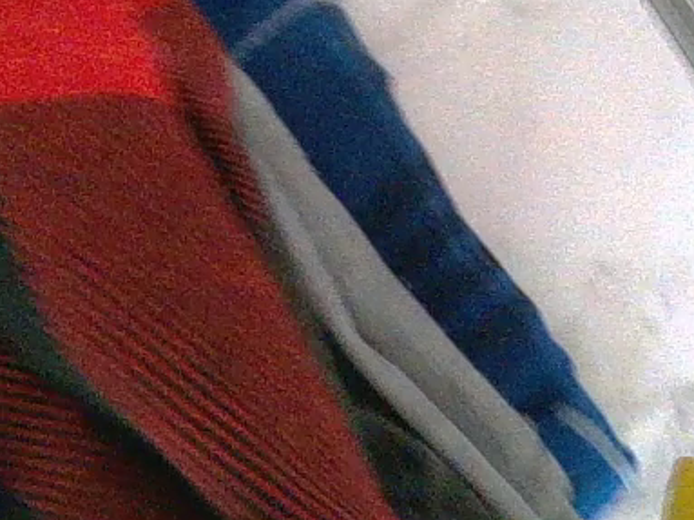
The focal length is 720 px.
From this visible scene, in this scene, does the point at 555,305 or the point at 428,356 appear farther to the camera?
the point at 555,305

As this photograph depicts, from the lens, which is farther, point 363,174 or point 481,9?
point 481,9

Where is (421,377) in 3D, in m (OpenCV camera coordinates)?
(0.012, 0.019, 0.119)

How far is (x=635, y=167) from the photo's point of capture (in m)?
0.172

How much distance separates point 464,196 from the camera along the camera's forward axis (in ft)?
0.587

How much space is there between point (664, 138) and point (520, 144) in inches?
1.34

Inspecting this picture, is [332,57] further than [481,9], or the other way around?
[481,9]

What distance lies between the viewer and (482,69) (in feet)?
0.591

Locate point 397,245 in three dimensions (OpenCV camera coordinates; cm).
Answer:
(1.0, -0.3, 14.3)

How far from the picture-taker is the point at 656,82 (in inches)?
6.76

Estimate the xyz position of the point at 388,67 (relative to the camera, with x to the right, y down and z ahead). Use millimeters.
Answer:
(11, -50, 184)

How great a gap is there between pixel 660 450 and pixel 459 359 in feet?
0.244

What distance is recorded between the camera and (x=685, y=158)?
169 mm

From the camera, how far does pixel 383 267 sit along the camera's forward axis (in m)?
0.130

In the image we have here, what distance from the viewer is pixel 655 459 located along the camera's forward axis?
6.61 inches

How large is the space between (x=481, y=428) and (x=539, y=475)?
13mm

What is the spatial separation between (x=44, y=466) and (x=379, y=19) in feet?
0.493

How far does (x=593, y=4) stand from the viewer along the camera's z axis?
0.176 meters

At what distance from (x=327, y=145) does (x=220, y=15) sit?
0.039 m

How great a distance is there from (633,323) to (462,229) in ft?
0.188

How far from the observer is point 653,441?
168 millimetres
